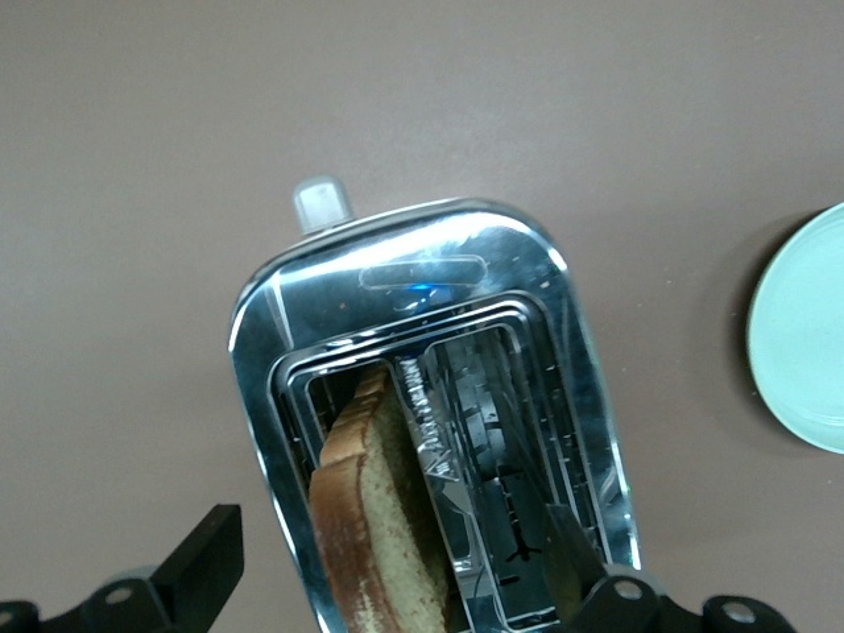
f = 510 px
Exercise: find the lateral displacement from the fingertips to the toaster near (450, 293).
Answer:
Right 2.0 cm
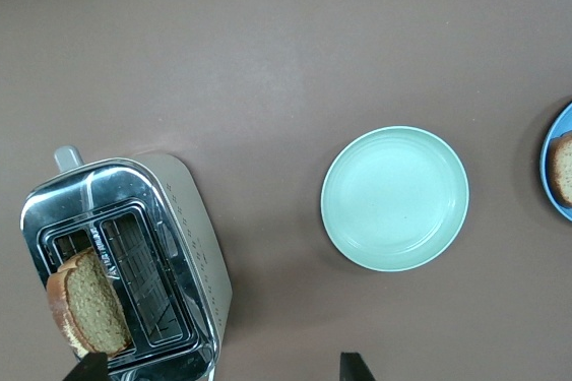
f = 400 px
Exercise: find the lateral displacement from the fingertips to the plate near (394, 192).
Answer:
Right 21.0 cm
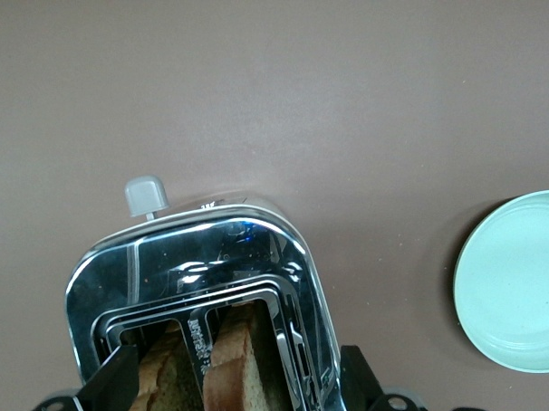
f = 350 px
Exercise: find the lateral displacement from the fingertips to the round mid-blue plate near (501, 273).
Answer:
Right 27.4 cm
